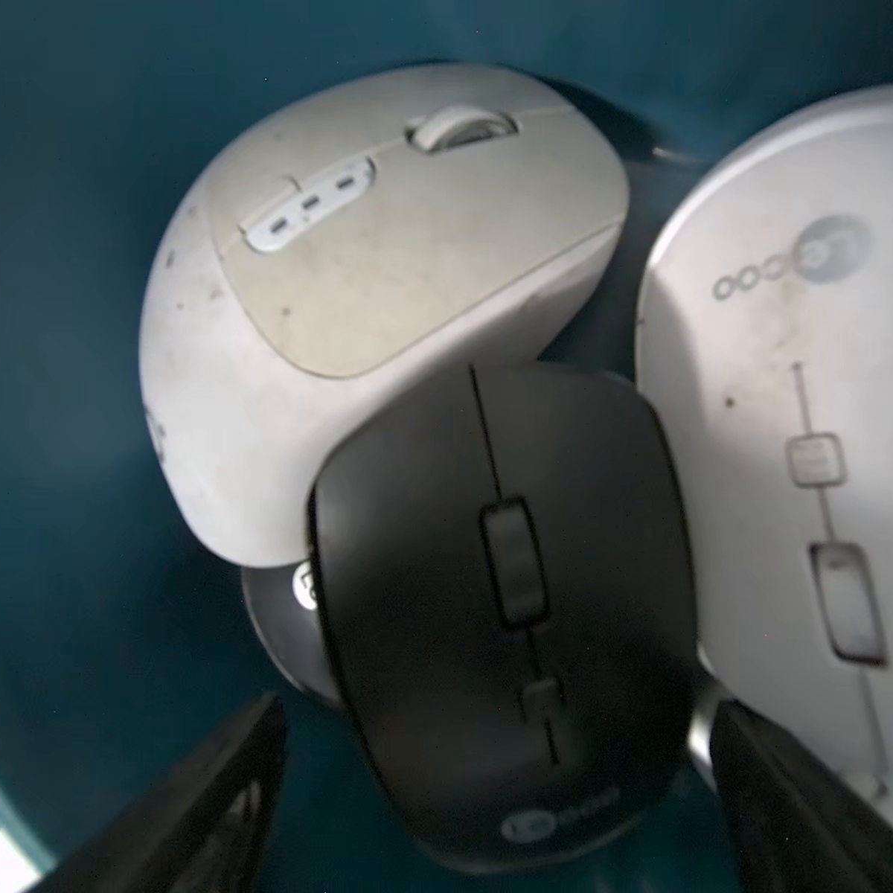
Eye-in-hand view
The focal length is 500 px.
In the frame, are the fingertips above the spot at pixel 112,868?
yes
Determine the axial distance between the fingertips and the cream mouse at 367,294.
0.014 m
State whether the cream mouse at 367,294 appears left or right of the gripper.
left
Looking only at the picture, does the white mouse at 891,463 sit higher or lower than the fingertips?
higher
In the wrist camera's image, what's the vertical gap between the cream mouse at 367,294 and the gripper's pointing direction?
0.072 m up
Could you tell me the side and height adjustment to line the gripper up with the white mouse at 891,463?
0.052 m right; 0.054 m up
